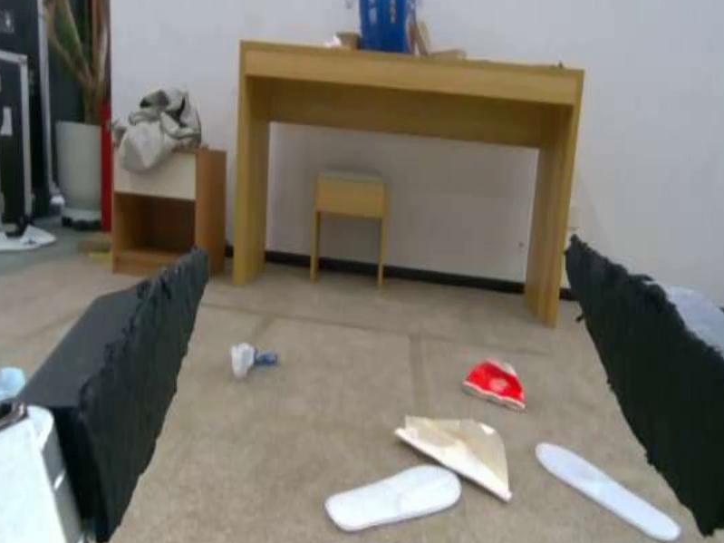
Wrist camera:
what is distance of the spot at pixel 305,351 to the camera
1.38 meters
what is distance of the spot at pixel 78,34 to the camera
2.72 meters
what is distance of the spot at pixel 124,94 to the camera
2.36 meters
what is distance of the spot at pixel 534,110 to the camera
2.04 meters
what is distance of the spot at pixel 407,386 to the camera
1.23 meters
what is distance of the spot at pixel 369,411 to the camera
1.09 meters
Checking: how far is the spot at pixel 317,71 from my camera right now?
1.82 meters
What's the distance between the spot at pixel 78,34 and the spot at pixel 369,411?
2.79 meters
